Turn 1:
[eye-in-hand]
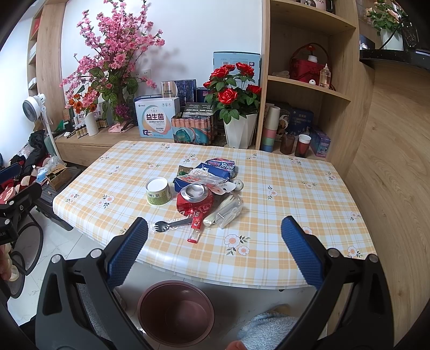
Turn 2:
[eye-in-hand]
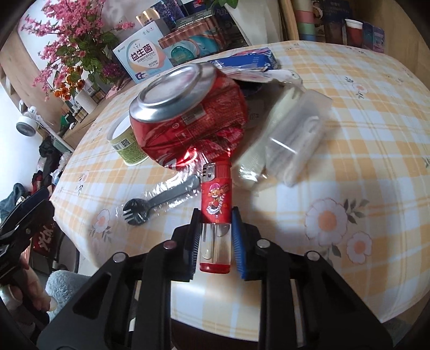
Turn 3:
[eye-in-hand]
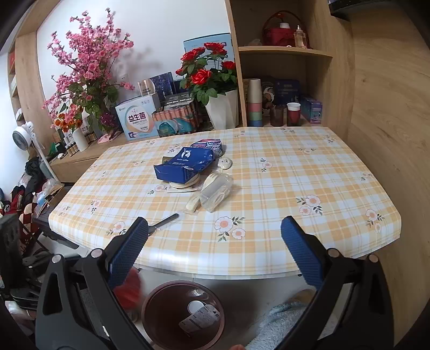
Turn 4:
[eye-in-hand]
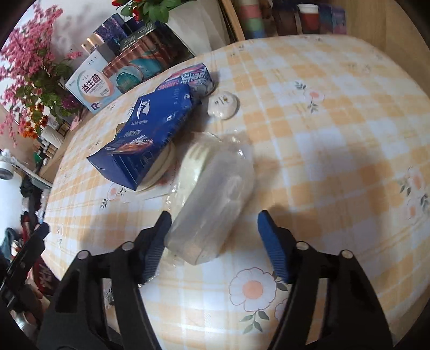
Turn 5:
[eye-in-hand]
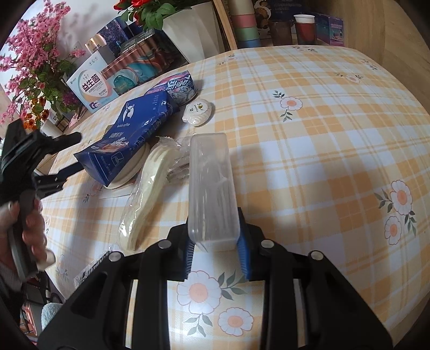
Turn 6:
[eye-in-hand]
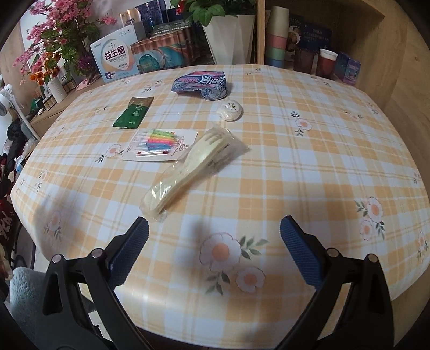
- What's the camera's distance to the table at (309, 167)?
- 19.1 centimetres or so.
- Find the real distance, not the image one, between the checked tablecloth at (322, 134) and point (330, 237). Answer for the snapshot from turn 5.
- Close to 10.7 centimetres.
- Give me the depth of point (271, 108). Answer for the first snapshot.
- Its depth is about 68.2 centimetres.
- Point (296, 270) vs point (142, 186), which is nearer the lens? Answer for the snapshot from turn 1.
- Point (296, 270) is in front.
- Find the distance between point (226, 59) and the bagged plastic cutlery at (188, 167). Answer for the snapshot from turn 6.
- I get 44.7 centimetres.
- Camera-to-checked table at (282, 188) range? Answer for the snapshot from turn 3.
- 38.9 centimetres, roughly.
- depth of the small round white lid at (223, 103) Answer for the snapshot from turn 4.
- Its depth is about 20.0 centimetres.
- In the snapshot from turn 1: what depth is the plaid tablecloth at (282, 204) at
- 48.7 centimetres or so.
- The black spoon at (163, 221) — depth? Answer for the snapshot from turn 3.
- It's about 35.7 centimetres away.
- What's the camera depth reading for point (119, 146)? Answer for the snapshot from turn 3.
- Close to 81.2 centimetres.
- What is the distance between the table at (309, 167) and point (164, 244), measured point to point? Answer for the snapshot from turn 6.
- I'd say 19.5 centimetres.
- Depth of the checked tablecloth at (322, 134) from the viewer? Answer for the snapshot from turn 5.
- It's about 14.9 centimetres away.
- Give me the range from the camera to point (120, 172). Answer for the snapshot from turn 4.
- It's 14.1 centimetres away.
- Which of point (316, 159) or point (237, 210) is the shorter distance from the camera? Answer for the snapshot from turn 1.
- Point (237, 210) is nearer the lens.
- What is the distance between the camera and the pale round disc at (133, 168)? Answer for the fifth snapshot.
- It's about 18.4 centimetres away.
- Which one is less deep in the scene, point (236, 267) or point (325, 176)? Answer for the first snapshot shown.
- Pretty sure it's point (236, 267).
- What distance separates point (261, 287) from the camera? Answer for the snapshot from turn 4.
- 10.5 centimetres or so.
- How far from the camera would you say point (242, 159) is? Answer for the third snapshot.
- Depth: 51.4 centimetres.
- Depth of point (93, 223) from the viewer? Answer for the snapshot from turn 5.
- Around 18.2 centimetres.
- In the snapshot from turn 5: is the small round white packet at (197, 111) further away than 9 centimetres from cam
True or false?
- True
